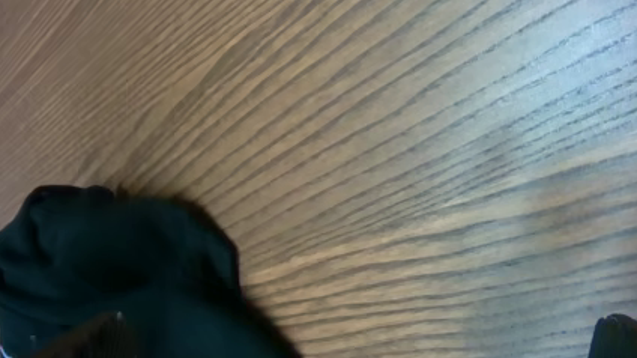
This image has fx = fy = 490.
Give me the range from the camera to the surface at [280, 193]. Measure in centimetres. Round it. It's 26 centimetres away.
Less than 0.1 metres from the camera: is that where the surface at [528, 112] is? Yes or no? no
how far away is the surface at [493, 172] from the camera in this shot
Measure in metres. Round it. Roughly 0.19 metres from the viewpoint.
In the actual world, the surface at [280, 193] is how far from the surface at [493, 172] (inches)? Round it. 5 inches
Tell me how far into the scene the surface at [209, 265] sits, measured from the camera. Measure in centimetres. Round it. 29 centimetres from the camera.
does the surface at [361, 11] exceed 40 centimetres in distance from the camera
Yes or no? no
